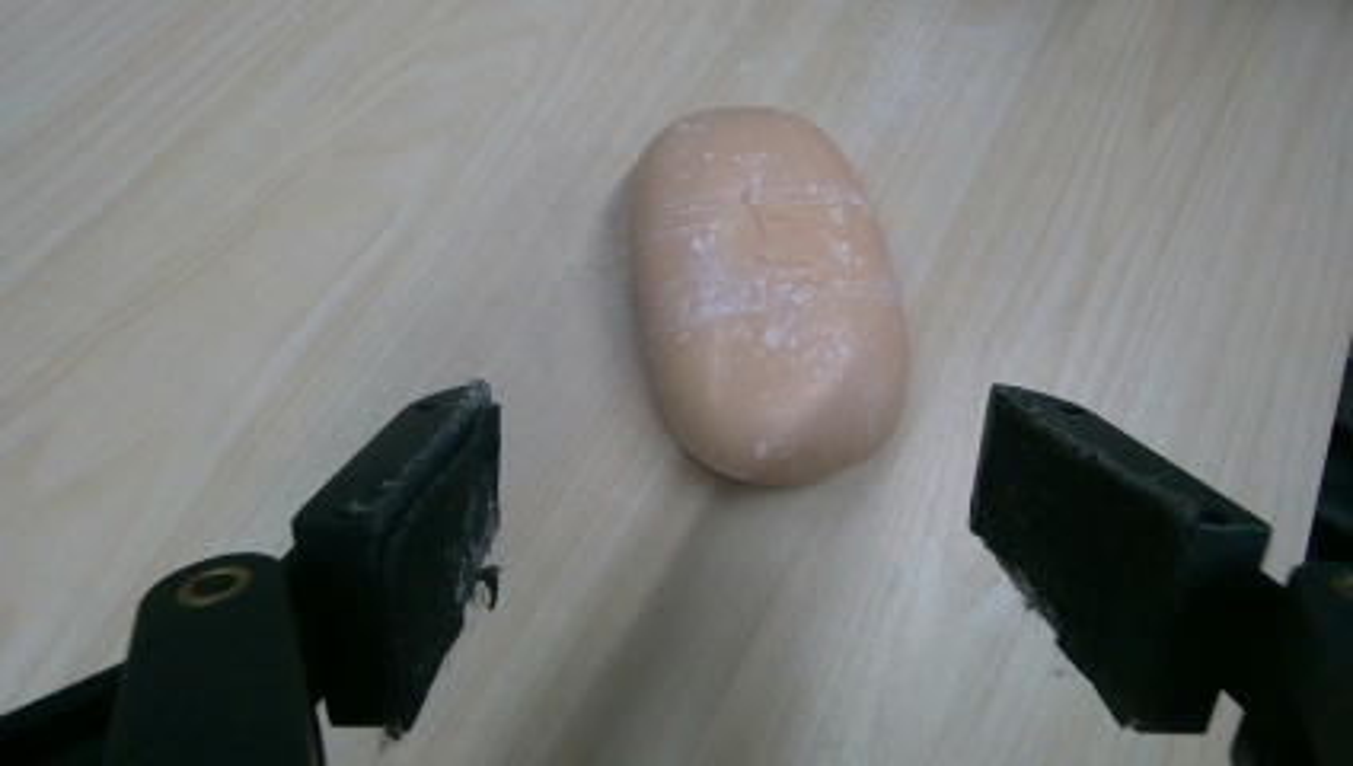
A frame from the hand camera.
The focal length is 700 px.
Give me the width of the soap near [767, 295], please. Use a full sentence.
To grasp the soap near [767, 295], the gripper must open about 57 millimetres.
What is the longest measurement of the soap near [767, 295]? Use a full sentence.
The actual length of the soap near [767, 295] is close to 88 millimetres.
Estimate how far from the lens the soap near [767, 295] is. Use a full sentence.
Measured from the camera, the soap near [767, 295] is 142 millimetres away.
